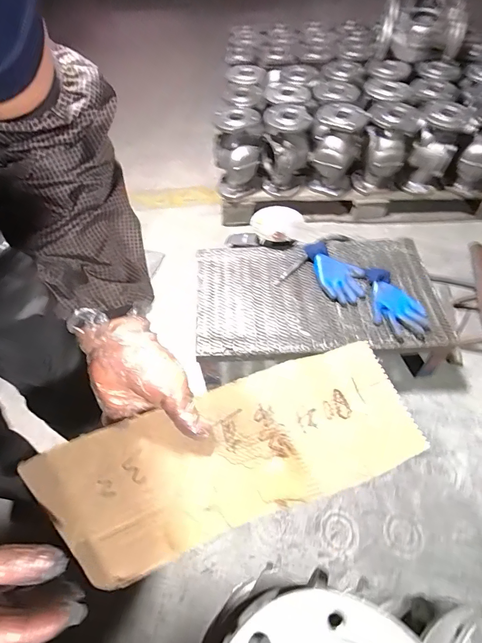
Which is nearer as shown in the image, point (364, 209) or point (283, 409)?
point (283, 409)

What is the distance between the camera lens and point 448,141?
1136 mm

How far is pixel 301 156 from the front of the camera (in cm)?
118.4

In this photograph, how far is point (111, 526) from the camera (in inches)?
11.18

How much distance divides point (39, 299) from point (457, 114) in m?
1.33

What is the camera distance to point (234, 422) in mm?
326

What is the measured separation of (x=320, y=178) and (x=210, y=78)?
2.442 feet

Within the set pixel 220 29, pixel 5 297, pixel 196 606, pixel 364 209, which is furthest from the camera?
pixel 220 29

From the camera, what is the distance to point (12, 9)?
0.17 meters

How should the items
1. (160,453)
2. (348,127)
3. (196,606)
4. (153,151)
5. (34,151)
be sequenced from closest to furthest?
(34,151)
(160,453)
(196,606)
(348,127)
(153,151)

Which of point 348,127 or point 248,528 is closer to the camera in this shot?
point 248,528

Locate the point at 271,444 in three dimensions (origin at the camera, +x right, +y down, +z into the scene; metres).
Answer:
(0.028, 0.113, 0.317)

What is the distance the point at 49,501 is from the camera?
30.5cm

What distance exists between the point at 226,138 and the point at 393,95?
58.9cm

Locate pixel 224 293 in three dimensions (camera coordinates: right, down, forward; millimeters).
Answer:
(-48, -81, 1012)

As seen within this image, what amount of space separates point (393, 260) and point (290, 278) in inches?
12.78

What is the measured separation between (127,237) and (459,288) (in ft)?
3.99

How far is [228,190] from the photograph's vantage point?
52.92 inches

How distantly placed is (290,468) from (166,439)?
11.6 cm

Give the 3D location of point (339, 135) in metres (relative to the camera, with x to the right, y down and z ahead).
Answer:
(0.327, -0.616, 1.146)

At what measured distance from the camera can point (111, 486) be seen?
0.963 ft

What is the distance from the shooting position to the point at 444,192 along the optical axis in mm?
1292

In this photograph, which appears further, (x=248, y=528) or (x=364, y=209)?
(x=364, y=209)
